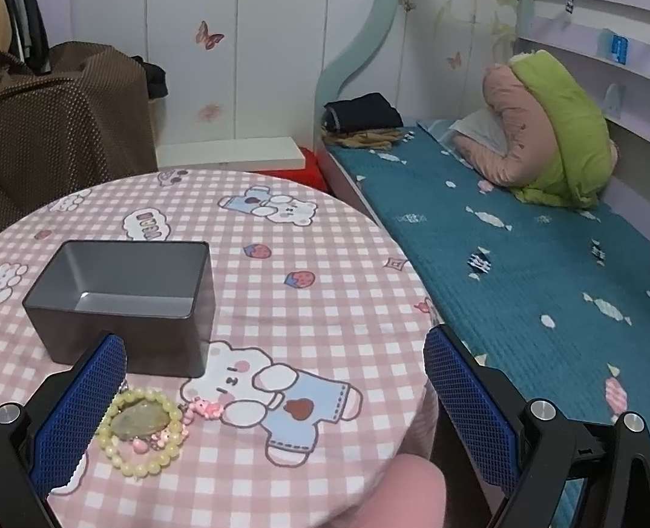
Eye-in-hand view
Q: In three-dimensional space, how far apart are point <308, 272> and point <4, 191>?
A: About 1.07 m.
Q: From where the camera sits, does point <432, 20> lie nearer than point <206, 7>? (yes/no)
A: no
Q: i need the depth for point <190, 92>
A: Approximately 1.49 m.
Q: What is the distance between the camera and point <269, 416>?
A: Close to 0.26 m.
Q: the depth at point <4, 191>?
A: Point <4, 191> sits about 0.82 m away.
